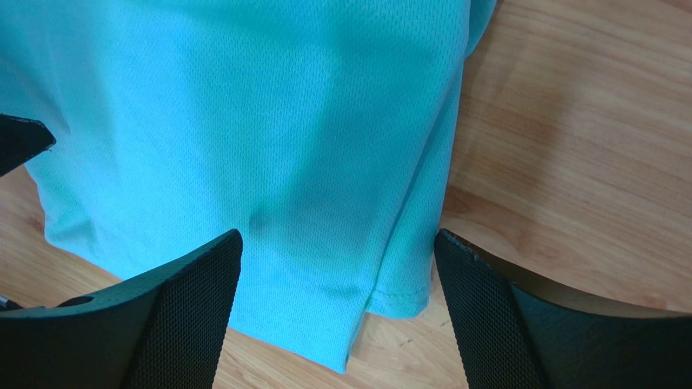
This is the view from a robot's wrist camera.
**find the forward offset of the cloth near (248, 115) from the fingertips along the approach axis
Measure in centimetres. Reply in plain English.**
The fingertips would draw level with the cloth after a forward move of 3.5 centimeters.

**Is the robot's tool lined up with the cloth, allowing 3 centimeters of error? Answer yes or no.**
no

